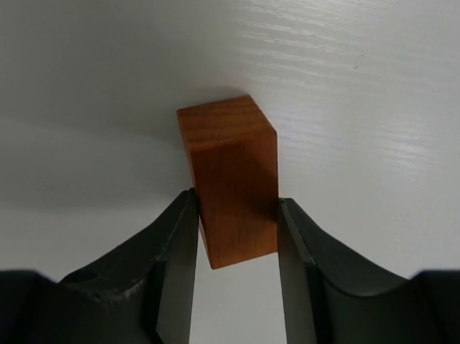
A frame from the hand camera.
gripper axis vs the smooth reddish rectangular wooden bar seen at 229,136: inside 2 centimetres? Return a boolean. false
